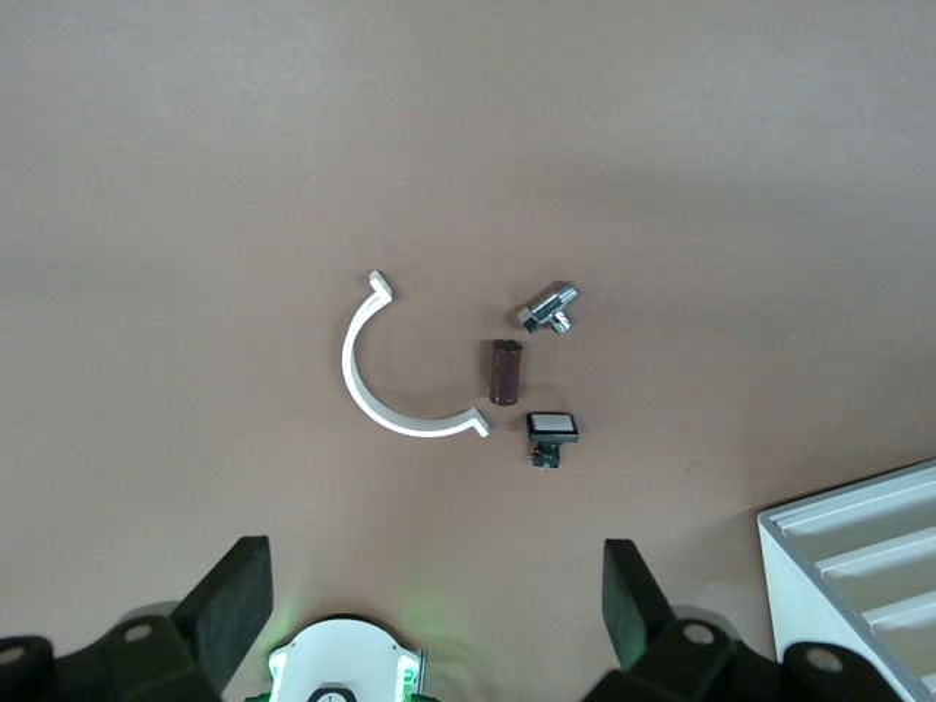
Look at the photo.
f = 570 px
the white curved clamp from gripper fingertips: 41.3 centimeters
